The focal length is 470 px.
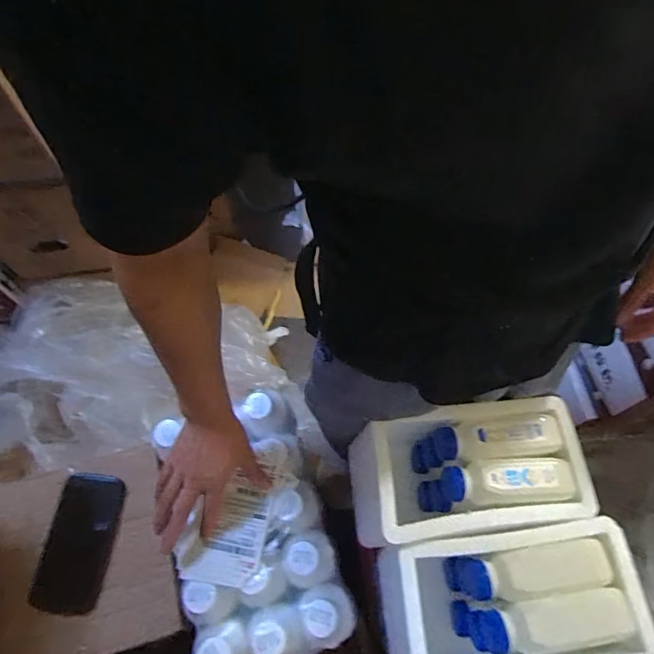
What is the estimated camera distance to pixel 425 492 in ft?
2.063

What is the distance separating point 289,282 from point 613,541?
3.531ft

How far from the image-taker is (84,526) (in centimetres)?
66.0

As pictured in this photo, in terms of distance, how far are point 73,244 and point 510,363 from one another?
3.044 ft

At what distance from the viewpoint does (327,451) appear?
1067 mm

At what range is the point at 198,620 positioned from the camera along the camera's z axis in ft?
1.918

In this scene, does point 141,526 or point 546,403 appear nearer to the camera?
point 546,403

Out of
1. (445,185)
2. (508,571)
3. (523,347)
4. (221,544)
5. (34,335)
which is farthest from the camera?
(34,335)

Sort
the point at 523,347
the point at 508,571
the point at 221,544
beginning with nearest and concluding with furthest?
the point at 523,347 < the point at 508,571 < the point at 221,544

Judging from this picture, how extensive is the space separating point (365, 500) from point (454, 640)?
20.0 centimetres

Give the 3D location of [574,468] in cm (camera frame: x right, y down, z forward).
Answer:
(29.5, 16.9, 56.1)

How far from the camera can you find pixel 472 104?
13.12 inches

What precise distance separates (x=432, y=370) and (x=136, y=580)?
520 millimetres

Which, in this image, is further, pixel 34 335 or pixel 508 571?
pixel 34 335

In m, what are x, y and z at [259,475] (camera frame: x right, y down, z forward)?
(-0.089, 0.196, 0.622)

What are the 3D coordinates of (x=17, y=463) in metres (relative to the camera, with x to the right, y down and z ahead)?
(-0.738, 0.326, 1.121)

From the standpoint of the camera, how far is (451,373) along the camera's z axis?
1.418 ft

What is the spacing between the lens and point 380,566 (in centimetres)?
64.8

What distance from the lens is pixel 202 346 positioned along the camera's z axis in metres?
0.457

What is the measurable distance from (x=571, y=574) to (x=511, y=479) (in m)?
0.112

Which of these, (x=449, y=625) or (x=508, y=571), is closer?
(x=508, y=571)

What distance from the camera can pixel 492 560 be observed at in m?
0.519

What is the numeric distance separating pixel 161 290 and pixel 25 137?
722 millimetres
